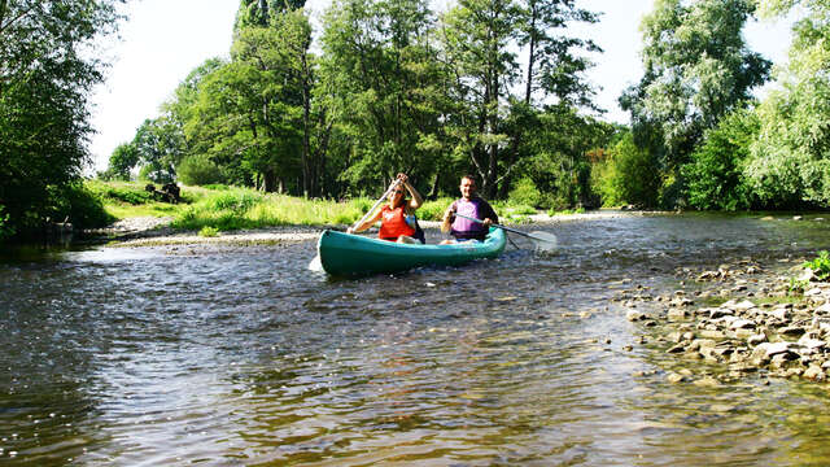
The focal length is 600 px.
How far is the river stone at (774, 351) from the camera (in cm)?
443.4
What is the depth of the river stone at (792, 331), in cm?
506.2
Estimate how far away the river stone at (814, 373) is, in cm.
395.6
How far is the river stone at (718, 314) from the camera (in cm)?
587.5
